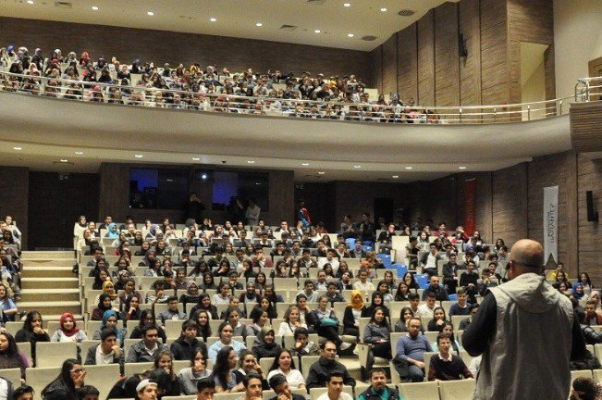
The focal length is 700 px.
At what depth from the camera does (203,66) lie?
19699 millimetres

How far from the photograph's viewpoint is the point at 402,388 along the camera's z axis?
557 centimetres

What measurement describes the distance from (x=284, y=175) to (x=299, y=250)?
5.15m

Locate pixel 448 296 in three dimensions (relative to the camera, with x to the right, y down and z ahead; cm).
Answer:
(229, 150, 1091)

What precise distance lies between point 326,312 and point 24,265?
19.7 ft

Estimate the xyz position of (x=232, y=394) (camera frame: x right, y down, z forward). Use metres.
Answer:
(-0.52, 1.47, 5.23)

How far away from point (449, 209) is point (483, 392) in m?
16.1

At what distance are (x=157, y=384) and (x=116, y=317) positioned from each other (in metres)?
2.94

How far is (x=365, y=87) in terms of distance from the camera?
814 inches

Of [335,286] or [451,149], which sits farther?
[451,149]

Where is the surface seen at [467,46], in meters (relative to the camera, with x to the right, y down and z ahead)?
(3.94, -3.61, 16.96)

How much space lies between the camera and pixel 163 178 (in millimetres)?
17065

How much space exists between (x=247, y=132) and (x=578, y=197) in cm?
684

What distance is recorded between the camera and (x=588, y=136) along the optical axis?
11987 mm

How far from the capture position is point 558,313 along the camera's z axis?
2473mm

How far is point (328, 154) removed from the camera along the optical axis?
1565cm

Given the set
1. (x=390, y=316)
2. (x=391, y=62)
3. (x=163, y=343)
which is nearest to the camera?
(x=163, y=343)

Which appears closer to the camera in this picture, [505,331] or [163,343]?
[505,331]

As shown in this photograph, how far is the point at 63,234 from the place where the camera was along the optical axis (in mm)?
18152

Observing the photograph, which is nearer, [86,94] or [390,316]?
[390,316]

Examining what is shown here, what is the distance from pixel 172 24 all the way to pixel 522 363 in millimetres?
18106

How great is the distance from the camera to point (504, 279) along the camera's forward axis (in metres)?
12.4

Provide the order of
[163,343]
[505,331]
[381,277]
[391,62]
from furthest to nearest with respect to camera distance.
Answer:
[391,62] → [381,277] → [163,343] → [505,331]
